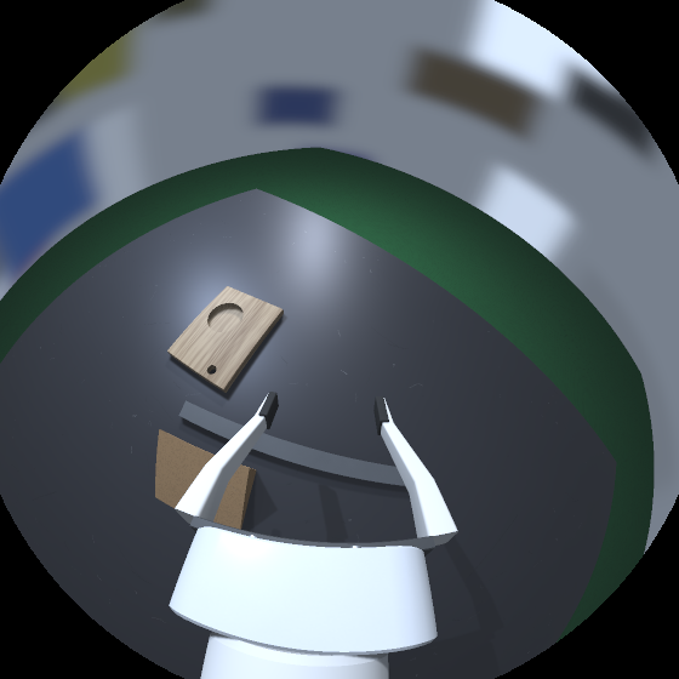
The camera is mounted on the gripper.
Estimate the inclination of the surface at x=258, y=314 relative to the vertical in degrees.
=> 90
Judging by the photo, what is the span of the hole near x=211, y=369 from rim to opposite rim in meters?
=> 0.011
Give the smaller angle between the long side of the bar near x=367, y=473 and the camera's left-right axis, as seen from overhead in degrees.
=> 13
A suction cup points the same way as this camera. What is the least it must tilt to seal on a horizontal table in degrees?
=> 36
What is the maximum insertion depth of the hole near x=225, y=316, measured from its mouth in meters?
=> 0.007
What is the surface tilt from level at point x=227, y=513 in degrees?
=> 23
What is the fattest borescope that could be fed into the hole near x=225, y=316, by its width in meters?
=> 0.046
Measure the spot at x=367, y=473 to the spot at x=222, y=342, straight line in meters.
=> 0.198
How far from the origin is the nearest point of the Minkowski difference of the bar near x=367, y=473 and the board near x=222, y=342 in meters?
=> 0.025
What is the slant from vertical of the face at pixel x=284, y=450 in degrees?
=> 89
